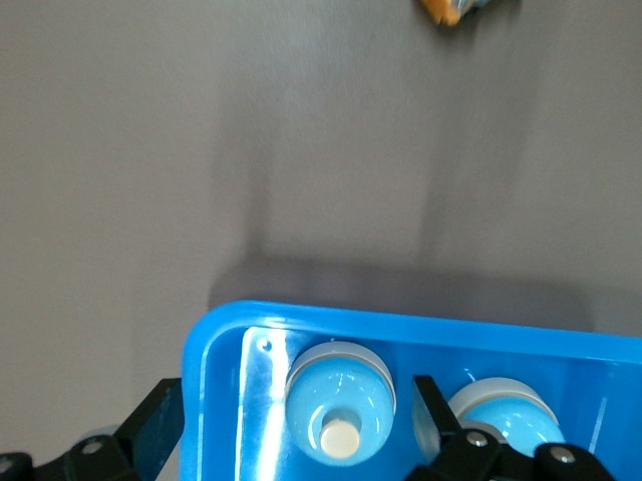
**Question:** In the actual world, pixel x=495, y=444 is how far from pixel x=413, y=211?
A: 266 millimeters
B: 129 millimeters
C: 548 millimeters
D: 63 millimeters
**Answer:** B

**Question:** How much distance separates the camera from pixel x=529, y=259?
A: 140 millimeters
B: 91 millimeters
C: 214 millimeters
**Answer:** C

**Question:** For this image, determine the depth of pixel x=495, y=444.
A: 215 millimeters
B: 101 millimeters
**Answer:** B

